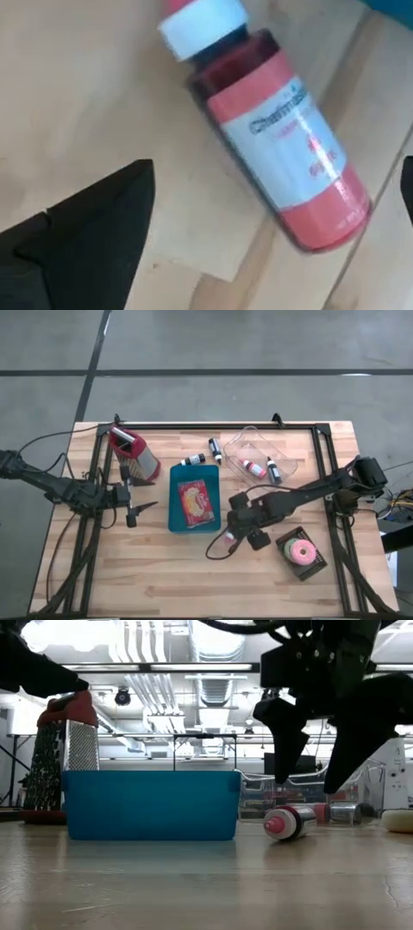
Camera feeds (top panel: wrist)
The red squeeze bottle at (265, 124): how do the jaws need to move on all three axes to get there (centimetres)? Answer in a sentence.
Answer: The move that takes the tool tip to the red squeeze bottle at (265, 124), in its own frame, is 1 cm left, 1 cm up and 2 cm forward.
